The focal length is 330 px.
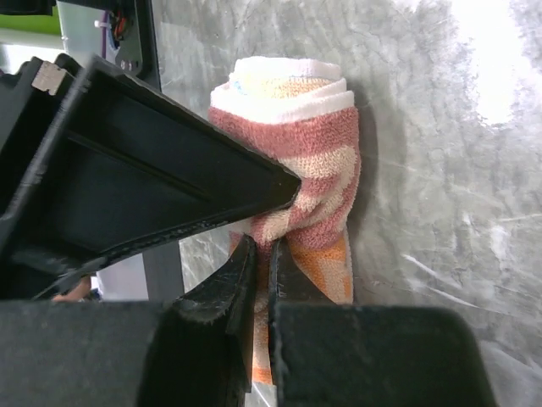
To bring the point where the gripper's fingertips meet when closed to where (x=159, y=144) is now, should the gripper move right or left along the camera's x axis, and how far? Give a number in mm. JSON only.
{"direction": "left", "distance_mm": 34}

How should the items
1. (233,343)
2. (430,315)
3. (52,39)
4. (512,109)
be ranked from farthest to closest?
(52,39) → (512,109) → (233,343) → (430,315)

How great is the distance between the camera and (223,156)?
11.8 centimetres

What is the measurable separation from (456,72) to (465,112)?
0.046 ft

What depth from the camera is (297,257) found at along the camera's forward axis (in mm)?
137

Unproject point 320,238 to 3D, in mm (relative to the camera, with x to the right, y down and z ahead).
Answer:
(17, 15, 133)

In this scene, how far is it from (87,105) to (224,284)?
66 mm

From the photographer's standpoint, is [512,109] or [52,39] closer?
[512,109]

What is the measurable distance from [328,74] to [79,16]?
0.647 metres

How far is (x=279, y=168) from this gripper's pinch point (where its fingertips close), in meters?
0.042

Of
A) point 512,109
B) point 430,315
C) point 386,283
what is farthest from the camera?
point 386,283

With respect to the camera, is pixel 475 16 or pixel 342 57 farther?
pixel 342 57

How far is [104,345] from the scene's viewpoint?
3.1 cm

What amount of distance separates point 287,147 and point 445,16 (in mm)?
69

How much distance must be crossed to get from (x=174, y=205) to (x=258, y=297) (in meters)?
0.048

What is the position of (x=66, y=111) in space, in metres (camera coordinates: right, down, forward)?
(-0.060, -0.026, 0.093)

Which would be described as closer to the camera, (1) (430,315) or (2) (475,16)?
(1) (430,315)

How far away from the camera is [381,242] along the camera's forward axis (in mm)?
144

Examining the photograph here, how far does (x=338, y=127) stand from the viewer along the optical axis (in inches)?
4.72

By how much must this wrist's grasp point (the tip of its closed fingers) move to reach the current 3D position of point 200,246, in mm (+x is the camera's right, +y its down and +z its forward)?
(-63, 21, 145)

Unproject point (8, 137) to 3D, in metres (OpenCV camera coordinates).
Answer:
(-0.083, -0.020, 0.101)

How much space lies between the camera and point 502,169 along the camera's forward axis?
0.342 ft

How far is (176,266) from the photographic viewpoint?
13.47 inches

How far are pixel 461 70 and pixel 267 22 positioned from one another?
11.5 cm

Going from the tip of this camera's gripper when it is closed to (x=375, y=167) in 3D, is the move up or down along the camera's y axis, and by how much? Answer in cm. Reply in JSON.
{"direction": "up", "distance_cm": 3.3}

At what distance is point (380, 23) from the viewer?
13.1 cm

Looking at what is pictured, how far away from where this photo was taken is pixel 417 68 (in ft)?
0.398
